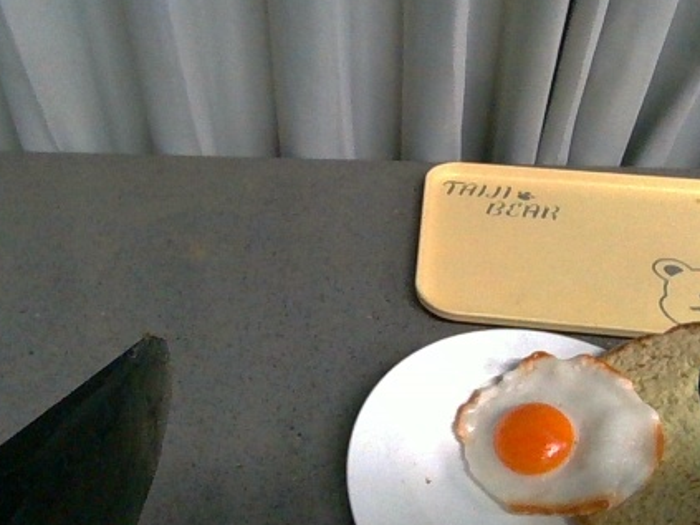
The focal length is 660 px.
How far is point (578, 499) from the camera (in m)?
0.332
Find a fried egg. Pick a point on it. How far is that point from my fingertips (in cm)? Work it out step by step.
Where the fingertips would meet: at (429, 360), depth ≈ 10.2 cm
Fried egg: at (561, 439), depth ≈ 35.0 cm
Ahead = object depth - fingertip depth = 35.0 - 10.2 = 24.8 cm
Right of the fingertips ≈ 9.2 cm
Down from the fingertips ≈ 9.4 cm
Total distance = sqrt(ahead^2 + right^2 + down^2) = sqrt(24.8^2 + 9.2^2 + 9.4^2) = 28.1 cm
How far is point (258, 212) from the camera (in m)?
0.616
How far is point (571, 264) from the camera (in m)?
0.542
